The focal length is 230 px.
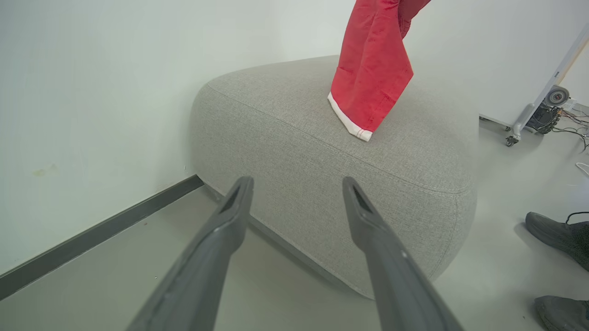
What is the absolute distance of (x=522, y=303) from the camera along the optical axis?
0.540 m

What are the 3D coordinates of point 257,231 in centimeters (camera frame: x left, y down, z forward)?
(9.8, 14.6, 58.7)

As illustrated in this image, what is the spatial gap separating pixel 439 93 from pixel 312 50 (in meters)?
0.486

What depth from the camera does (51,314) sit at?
0.373 m

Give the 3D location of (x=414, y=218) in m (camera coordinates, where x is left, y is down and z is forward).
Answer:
(-0.162, 0.058, 0.303)

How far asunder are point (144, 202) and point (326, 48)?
85.7cm

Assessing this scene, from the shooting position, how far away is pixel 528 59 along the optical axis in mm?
1192

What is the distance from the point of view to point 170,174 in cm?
58.1

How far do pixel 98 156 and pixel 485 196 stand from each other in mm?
1250

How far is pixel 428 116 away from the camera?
421 mm

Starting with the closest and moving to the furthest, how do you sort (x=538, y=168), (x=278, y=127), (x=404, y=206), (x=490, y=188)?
(x=404, y=206)
(x=278, y=127)
(x=490, y=188)
(x=538, y=168)

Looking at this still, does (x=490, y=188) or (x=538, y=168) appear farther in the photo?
(x=538, y=168)

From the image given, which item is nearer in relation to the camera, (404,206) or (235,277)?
(404,206)

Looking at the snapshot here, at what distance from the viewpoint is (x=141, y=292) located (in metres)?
0.432

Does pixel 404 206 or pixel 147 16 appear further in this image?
pixel 147 16

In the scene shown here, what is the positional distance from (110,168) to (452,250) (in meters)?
0.631

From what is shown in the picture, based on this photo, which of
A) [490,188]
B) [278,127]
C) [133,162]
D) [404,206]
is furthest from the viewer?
[490,188]

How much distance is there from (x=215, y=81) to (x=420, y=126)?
1.341ft

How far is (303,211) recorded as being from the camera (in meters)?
0.386

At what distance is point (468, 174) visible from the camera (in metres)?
0.330

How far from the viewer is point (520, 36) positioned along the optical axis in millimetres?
1159

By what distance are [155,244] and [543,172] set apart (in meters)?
1.773

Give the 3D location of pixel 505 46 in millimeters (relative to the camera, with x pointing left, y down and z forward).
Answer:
(-1202, -744, 1217)
